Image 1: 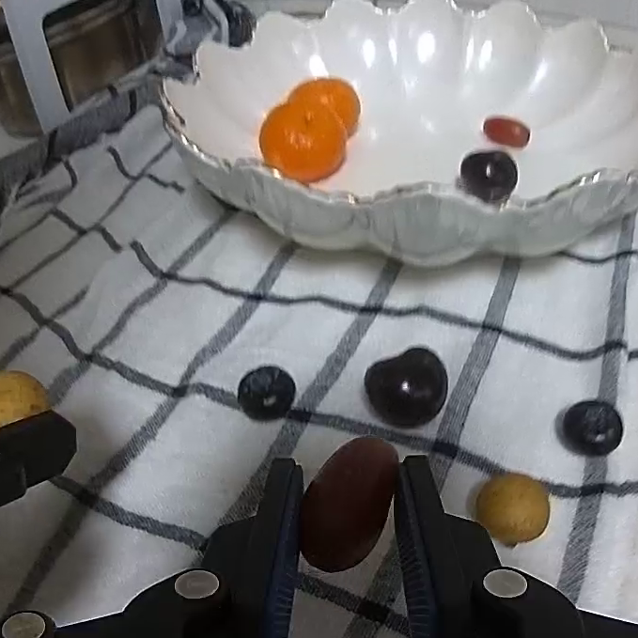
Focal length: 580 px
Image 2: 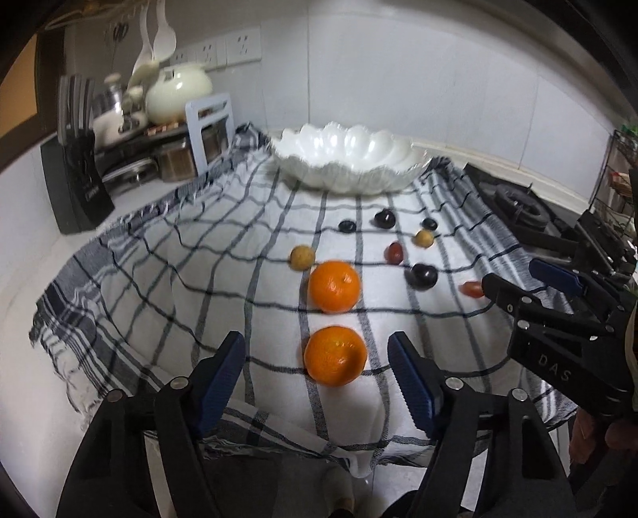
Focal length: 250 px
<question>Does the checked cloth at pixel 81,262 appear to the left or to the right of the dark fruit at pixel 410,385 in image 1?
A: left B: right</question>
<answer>A</answer>
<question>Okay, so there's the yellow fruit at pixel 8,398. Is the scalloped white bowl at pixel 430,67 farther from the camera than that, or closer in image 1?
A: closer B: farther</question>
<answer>B</answer>
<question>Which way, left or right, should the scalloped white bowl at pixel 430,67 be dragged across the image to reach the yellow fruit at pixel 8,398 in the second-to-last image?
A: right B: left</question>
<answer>B</answer>
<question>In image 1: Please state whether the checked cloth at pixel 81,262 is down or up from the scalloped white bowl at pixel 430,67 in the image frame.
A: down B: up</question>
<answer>A</answer>
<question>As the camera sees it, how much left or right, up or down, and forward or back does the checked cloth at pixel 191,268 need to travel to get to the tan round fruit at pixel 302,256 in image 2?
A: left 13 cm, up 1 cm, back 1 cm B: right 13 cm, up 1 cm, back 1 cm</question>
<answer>B</answer>
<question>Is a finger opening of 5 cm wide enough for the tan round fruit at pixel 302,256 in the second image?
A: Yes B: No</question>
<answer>A</answer>
